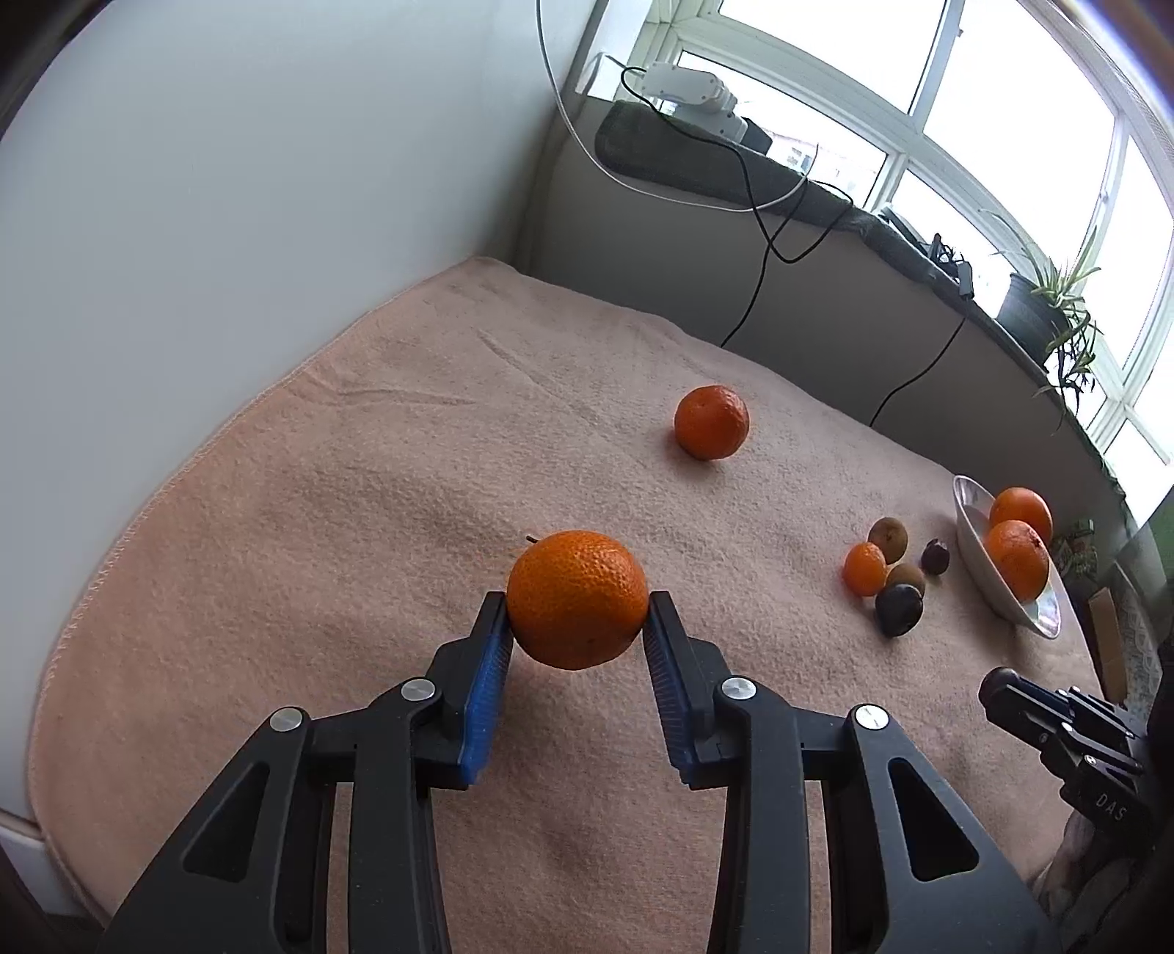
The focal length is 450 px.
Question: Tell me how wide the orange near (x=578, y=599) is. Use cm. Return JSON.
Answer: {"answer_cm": 3.6}

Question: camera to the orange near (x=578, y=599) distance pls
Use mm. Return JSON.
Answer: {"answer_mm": 101}

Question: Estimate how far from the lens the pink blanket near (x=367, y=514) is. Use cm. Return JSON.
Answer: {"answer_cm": 14.8}

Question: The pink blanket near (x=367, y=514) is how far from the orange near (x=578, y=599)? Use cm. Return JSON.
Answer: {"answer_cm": 8.9}

